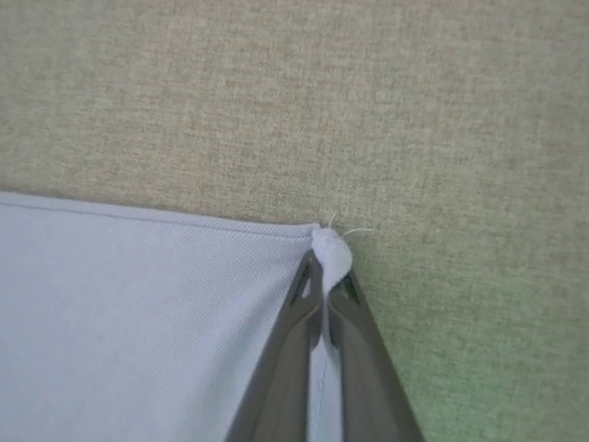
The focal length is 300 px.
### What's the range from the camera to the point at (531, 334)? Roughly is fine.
8 centimetres

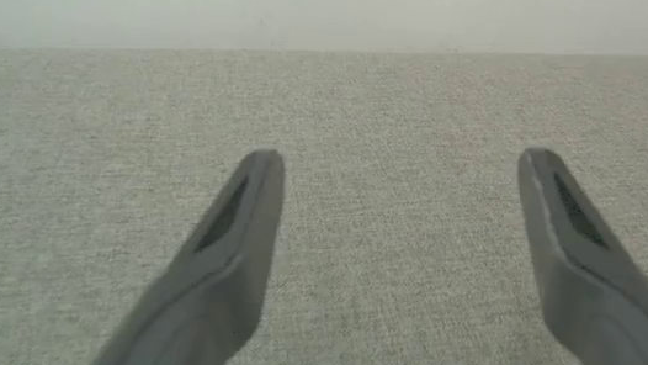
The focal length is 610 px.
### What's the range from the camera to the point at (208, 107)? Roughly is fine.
27 centimetres

